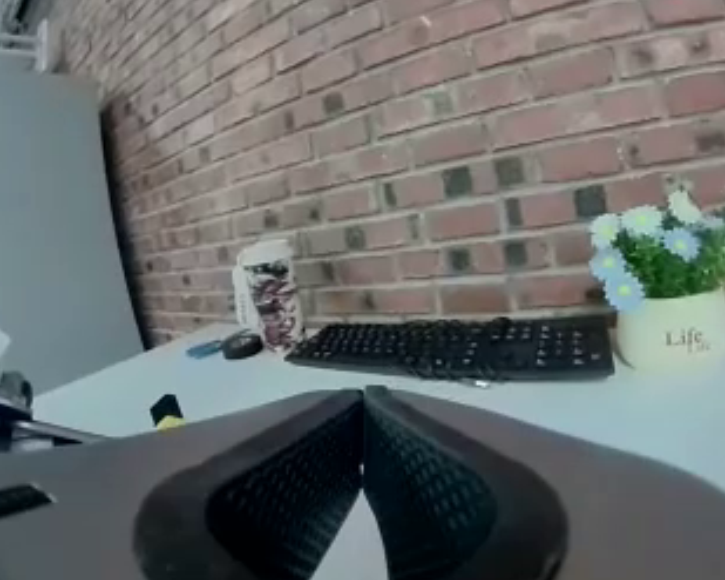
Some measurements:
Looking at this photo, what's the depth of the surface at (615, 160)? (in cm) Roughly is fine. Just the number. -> 37
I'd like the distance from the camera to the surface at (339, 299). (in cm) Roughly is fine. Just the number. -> 64
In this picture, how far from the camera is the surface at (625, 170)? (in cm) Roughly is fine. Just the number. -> 37
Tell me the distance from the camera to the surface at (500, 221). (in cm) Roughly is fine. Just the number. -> 47
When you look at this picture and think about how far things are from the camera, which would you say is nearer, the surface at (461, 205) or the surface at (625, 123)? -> surface at (625, 123)
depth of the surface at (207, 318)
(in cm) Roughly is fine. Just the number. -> 87
